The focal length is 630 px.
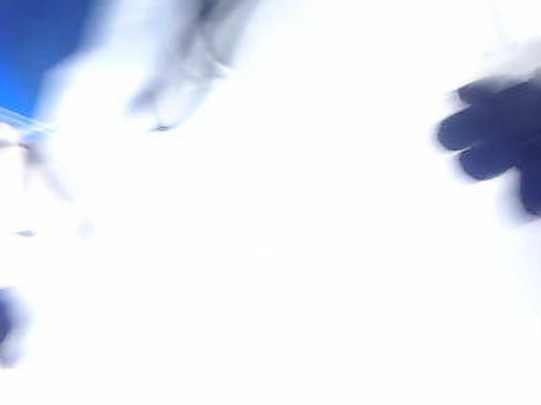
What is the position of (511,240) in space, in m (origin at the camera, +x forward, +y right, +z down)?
(0.291, 0.109, 0.017)

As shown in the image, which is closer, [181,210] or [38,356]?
[181,210]

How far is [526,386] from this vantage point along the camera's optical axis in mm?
271

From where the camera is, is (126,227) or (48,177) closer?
(126,227)

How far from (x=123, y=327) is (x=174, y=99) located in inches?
7.06

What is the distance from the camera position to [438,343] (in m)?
0.301

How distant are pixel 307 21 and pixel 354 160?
11.6cm

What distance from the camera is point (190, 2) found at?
0.464 meters

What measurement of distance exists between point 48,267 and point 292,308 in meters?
0.282

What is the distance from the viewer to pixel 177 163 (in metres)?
0.473

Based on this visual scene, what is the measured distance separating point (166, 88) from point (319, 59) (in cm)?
15.9

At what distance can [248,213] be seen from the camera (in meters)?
0.408

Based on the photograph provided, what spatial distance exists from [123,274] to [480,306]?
279 millimetres

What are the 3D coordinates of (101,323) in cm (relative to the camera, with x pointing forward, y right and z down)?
(47.8, -12.7, 9.1)

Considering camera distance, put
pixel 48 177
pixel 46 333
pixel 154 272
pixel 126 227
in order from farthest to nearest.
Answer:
1. pixel 48 177
2. pixel 46 333
3. pixel 126 227
4. pixel 154 272

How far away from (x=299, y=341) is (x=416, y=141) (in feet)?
0.416

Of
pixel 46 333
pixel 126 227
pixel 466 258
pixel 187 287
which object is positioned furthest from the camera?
pixel 46 333

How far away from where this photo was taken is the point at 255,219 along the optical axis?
402 millimetres

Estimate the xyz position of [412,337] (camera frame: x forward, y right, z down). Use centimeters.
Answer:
(31.0, 6.8, 6.5)

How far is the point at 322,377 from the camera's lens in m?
0.337

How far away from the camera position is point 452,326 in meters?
0.298

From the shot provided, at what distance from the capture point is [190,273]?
42.9 cm

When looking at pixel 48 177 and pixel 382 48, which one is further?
pixel 48 177
